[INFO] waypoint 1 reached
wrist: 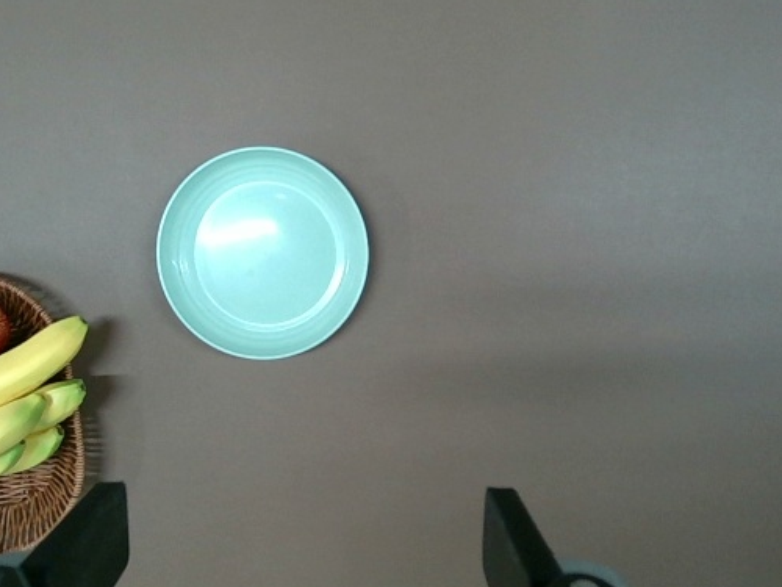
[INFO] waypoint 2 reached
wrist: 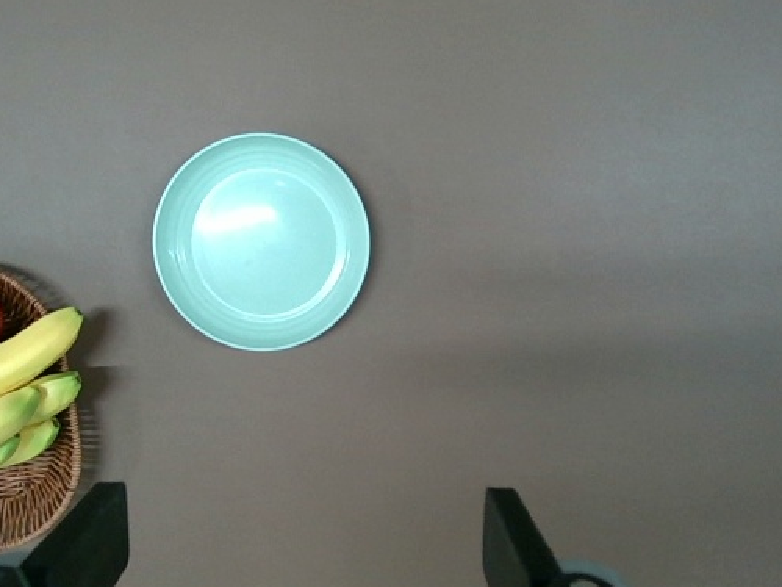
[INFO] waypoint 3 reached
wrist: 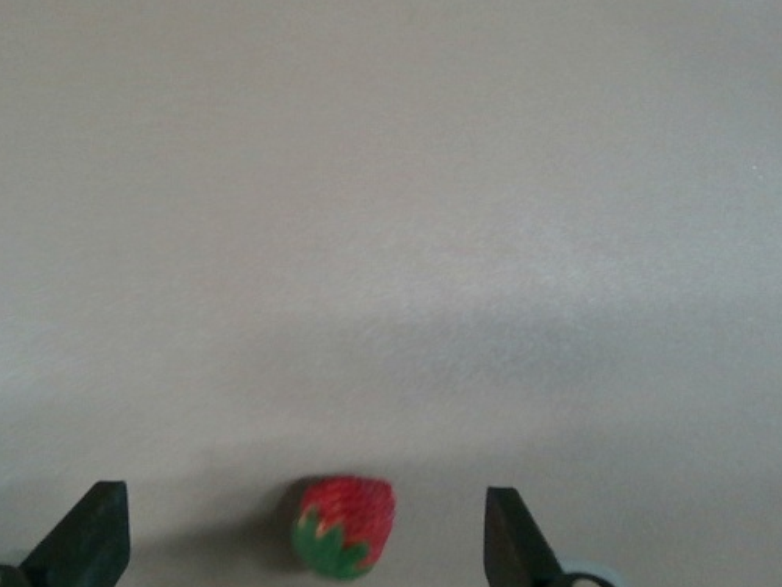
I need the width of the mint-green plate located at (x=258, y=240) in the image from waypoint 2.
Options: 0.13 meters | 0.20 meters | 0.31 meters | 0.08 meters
0.20 meters
